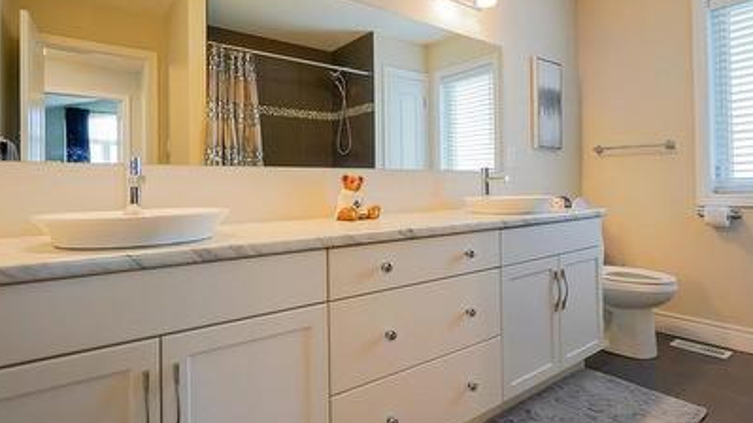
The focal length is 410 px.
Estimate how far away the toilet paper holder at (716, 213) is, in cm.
224.5
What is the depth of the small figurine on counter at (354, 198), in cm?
156.6
